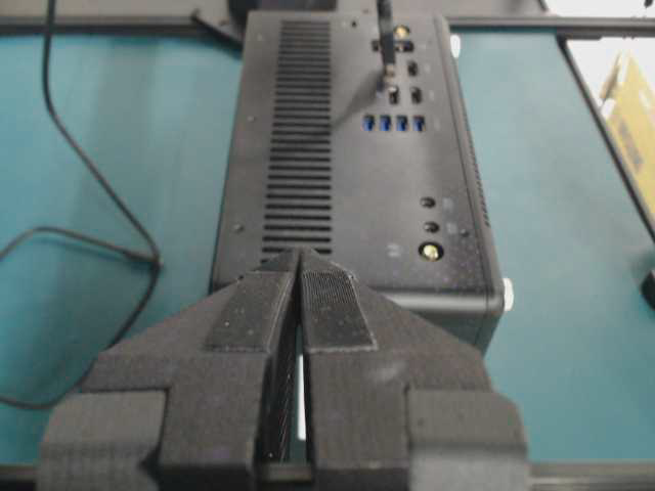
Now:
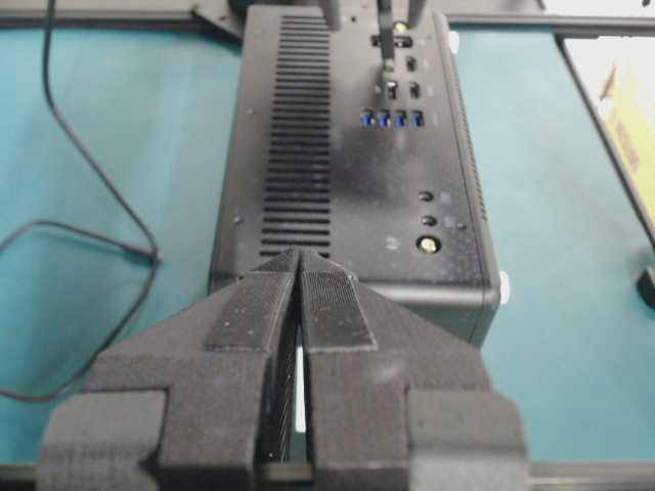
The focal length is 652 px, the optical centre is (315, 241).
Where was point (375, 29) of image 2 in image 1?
[375, 33]
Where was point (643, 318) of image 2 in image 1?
[646, 320]
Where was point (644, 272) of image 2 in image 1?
[648, 274]
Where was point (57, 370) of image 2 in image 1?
[59, 379]
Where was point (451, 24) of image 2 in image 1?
[452, 27]
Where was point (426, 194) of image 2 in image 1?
[428, 201]
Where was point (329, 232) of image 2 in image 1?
[330, 239]
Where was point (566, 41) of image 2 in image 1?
[568, 42]
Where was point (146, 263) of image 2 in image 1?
[147, 270]
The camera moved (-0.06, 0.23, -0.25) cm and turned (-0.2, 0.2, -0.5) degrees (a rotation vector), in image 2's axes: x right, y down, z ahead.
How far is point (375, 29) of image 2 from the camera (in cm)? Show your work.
Match in image 1: (375, 33)
Lens distortion: small
Corrected for the turn = (375, 33) rotated by (0.2, -0.2, 0.5) degrees = (375, 31)
Disparity in y = 31 - 29 = 2 px, too small to triangulate
Depth by eye ≈ 38.4 cm
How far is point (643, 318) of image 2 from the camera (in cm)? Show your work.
Match in image 1: (646, 320)
Lens distortion: small
Corrected for the turn = (646, 320) rotated by (0.2, -0.2, 0.5) degrees = (642, 320)
Disparity in y = 320 - 318 = 2 px, too small to triangulate
Depth by eye ≈ 49.3 cm
